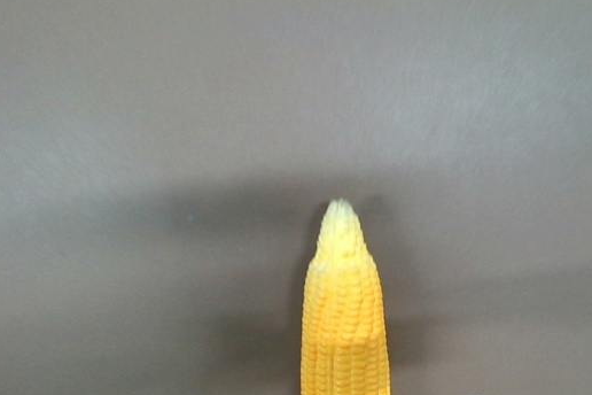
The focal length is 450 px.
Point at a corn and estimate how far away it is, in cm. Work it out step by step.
Location: (344, 372)
Endpoints: (302, 358), (387, 358)
Apparent span = 387 − 302 = 85 px
Actual span ≈ 4.3 cm
Depth = focal length × actual span / apparent span = 450 × 4.3 / 85 = 22.8 cm
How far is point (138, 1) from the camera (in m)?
0.23
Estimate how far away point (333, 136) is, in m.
0.24
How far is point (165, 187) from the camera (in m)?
0.25
